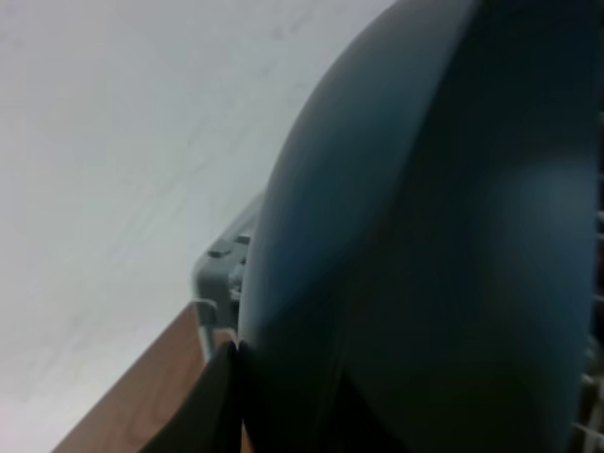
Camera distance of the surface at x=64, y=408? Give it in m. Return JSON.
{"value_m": 0.759}
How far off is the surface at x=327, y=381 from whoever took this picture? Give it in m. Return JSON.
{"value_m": 0.071}
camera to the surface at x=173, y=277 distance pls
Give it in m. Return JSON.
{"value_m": 0.540}
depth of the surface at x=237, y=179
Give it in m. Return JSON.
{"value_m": 0.438}
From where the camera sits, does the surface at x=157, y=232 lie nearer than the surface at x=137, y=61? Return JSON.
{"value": false}
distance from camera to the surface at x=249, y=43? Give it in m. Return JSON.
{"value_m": 0.326}
